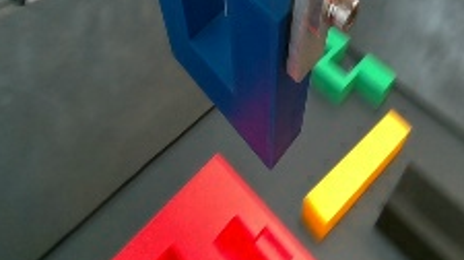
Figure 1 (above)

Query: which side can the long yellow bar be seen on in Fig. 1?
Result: Right.
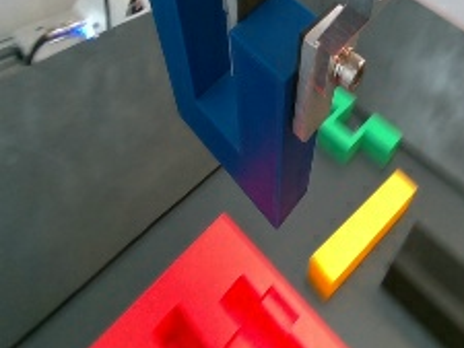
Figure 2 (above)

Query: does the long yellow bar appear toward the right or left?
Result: Right.
